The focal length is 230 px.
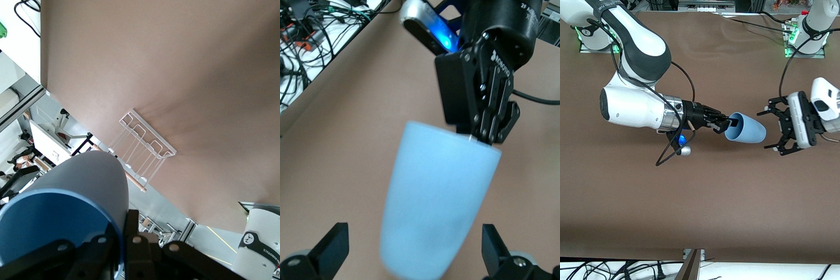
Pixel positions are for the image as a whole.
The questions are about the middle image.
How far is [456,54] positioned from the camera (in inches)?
6.75

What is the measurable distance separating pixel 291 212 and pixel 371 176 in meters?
0.184

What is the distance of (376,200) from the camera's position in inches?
21.19

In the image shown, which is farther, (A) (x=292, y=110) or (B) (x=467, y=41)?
(A) (x=292, y=110)

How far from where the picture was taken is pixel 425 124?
2.324 ft

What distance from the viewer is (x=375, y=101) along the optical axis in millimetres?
720

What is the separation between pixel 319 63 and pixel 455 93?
2.326 ft

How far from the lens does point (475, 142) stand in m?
0.155

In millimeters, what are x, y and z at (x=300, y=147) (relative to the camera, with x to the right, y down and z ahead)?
(-297, 18, 575)

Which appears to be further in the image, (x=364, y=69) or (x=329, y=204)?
(x=364, y=69)

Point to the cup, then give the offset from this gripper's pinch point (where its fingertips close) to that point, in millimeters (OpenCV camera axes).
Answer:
(437,216), offset (15, -9, -3)

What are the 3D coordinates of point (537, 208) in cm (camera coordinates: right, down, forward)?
(33.2, 19.3, 62.0)

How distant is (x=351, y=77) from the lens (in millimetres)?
757

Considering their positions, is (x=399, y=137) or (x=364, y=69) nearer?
(x=399, y=137)

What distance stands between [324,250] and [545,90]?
1.093 m

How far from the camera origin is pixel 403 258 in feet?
0.580

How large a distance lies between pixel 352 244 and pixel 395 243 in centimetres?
34.8

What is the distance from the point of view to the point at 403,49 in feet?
2.989
